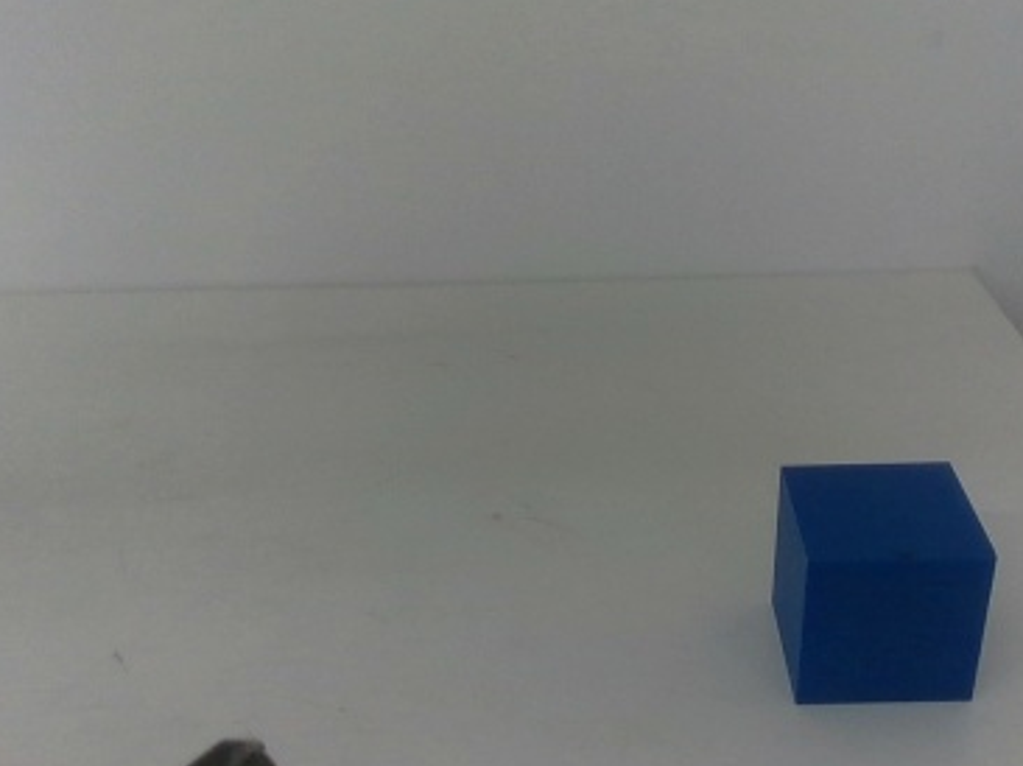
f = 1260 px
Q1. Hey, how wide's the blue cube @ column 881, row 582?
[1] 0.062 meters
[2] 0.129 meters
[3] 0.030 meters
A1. 1

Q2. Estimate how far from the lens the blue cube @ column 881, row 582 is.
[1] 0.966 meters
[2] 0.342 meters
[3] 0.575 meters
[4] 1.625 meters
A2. 2

